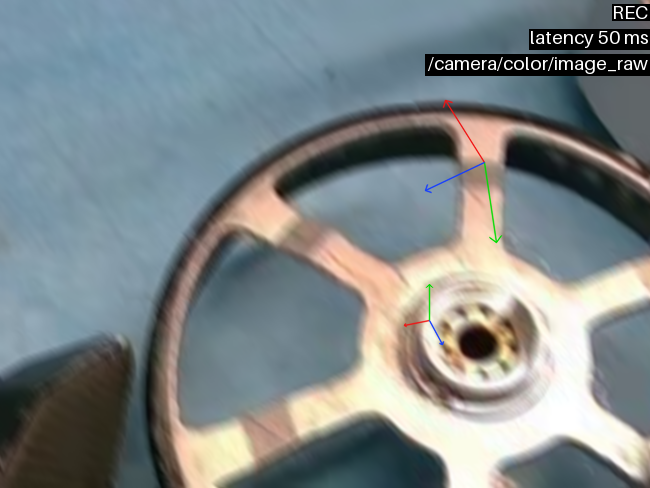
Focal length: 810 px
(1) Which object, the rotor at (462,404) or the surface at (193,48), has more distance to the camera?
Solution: The surface at (193,48)
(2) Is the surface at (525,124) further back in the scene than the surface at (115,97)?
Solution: Nope
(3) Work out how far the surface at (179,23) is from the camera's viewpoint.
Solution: 6.4 inches
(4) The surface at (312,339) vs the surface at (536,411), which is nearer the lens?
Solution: The surface at (536,411)
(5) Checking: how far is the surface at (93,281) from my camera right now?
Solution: 4.8 inches
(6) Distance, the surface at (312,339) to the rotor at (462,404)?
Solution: 1.3 inches
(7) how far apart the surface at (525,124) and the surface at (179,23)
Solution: 3.1 inches
